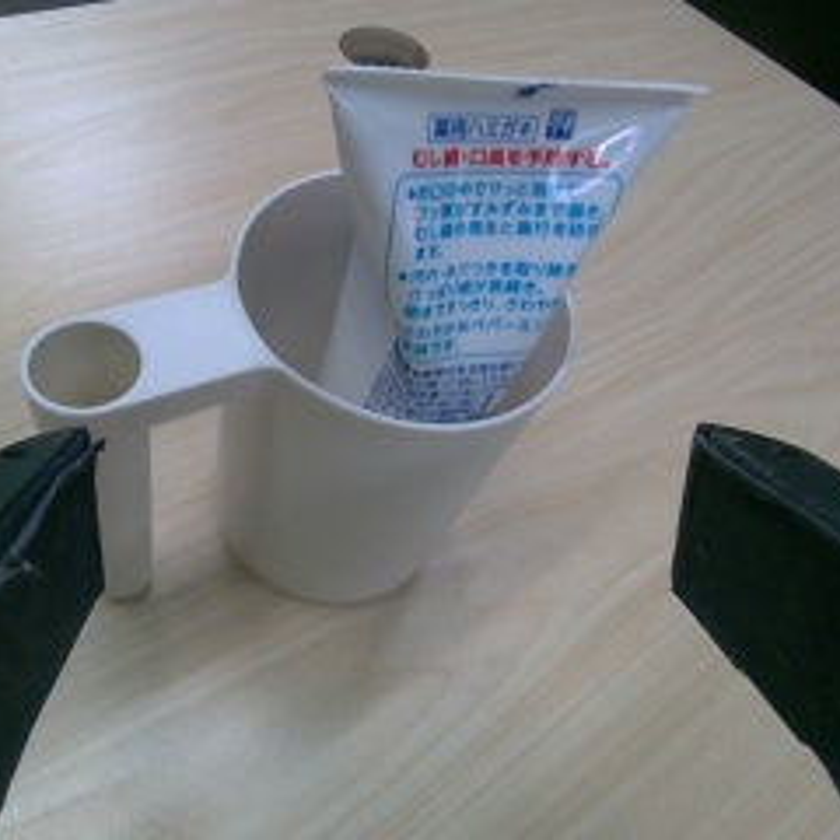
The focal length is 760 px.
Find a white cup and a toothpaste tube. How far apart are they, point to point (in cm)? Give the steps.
White cup: at (348, 481), depth ≈ 16.0 cm
Toothpaste tube: at (491, 162), depth ≈ 12.2 cm
Difference in the image plane ≈ 5.8 cm
Depth difference = 16.0 − 12.2 = 3.8 cm
Straight-line distance = √(difference in the image plane² + depth difference²) = √(5.8² + 3.8²) = 6.9 cm
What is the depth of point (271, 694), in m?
0.203
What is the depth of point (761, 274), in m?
0.345
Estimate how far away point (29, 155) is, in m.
0.310
